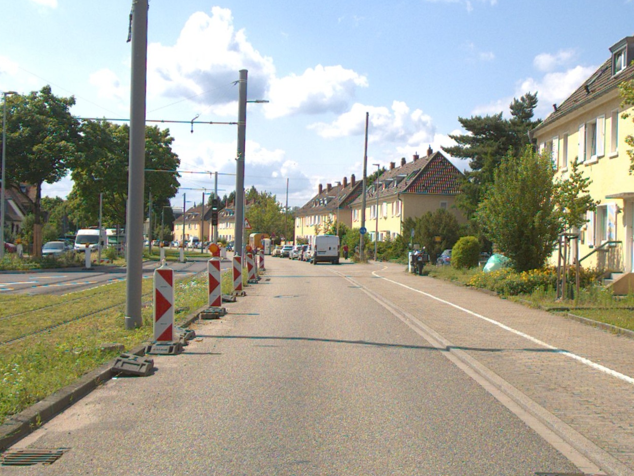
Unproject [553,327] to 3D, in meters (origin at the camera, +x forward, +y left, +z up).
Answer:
(15.12, -4.39, -1.59)

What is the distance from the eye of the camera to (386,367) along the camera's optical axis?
405 inches

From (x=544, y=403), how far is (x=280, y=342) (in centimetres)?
561

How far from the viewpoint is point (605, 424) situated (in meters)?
7.11

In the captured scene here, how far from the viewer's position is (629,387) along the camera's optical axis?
8.84m

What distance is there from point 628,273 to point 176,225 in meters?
16.1

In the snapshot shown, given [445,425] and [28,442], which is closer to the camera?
[28,442]

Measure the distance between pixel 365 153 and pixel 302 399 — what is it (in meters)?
59.7

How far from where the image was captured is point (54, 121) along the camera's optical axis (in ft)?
162

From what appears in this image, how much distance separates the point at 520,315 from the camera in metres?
17.7

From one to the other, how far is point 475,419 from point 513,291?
1868cm

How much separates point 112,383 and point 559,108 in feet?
95.8

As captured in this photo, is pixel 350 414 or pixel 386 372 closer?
pixel 350 414

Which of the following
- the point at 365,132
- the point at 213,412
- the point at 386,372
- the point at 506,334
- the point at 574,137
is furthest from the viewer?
the point at 365,132

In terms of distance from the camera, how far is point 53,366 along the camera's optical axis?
948cm

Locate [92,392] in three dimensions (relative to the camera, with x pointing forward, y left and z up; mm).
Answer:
(8727, 2351, -1550)

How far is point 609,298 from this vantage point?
812 inches

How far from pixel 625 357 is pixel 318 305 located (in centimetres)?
988

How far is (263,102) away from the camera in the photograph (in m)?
42.2

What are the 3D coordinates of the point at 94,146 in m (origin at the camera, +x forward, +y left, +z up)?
(51.74, 13.78, 5.40)

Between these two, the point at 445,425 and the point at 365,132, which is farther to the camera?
the point at 365,132

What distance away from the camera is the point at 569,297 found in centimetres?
2112

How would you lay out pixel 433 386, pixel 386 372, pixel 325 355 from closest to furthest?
1. pixel 433 386
2. pixel 386 372
3. pixel 325 355
